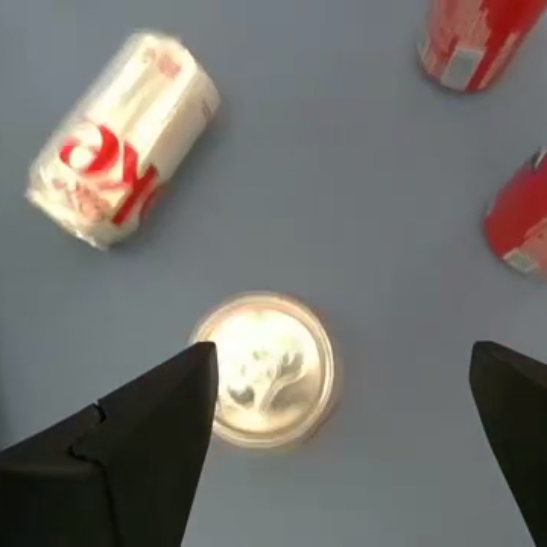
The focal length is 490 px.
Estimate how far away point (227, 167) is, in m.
0.321
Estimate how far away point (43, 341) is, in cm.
28.3
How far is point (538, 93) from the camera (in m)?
0.351
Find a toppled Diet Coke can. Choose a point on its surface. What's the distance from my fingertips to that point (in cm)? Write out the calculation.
Where the fingertips would meet: pixel (345, 363), depth ≈ 11.0 cm
Toppled Diet Coke can: pixel (114, 152), depth ≈ 25.8 cm
Forward = object depth − fingertip depth = 25.8 − 11.0 = 14.8 cm
Right of the fingertips ≈ -10.8 cm
Down from the fingertips ≈ -8.5 cm
Straight-line distance = √(forward² + right² + down²) = √(14.8² + (-10.8)² + (-8.5)²) = 20.2 cm
